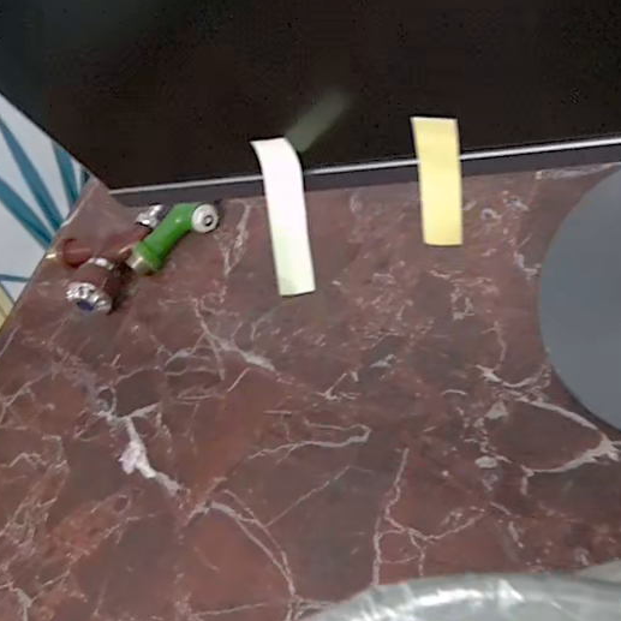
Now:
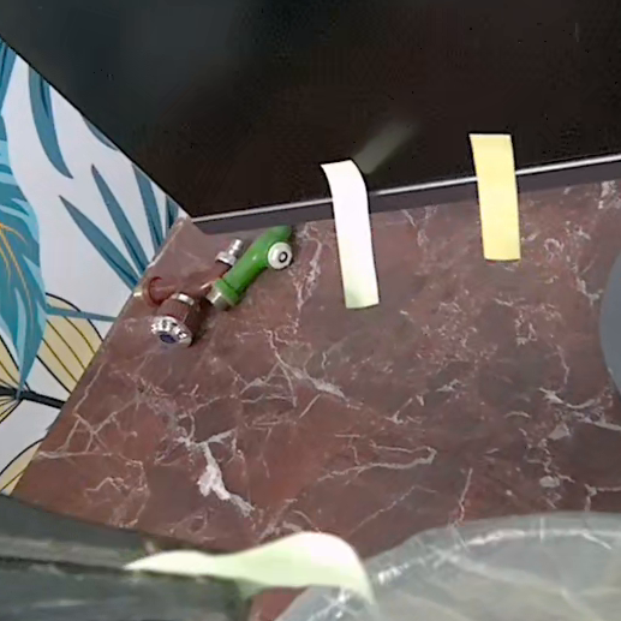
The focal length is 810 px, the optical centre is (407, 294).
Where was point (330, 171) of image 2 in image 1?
[261, 148]
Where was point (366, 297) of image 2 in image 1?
[301, 284]
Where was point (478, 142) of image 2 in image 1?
[421, 125]
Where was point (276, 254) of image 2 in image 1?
[202, 216]
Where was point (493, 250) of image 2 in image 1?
[434, 235]
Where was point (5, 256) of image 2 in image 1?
out of view
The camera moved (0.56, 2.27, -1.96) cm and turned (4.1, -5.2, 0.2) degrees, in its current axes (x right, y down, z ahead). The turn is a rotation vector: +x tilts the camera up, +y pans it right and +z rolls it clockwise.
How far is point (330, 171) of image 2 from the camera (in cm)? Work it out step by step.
Same point in image 1: (261, 148)
Lens distortion: small, but non-square pixels can throw off triangulation
Estimated depth ≈ 42.9 cm
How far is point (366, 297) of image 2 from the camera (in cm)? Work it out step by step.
Same point in image 1: (301, 284)
Lens distortion: small
Without the rotation = (301, 284) rotated by (-4.1, 5.2, -0.2) degrees = (375, 342)
Disparity in y = 342 - 297 = 45 px
Pixels from centre = 342 - 294 = 48 px
Depth = (focal length · move down - pixels from centre · move ahead) / disparity = (810 · 2.27 - 48 · (-1.96)) / 45 = (1838.7 - (-94.08)) / 45 = 1932.78 / 45 = 43.0 cm
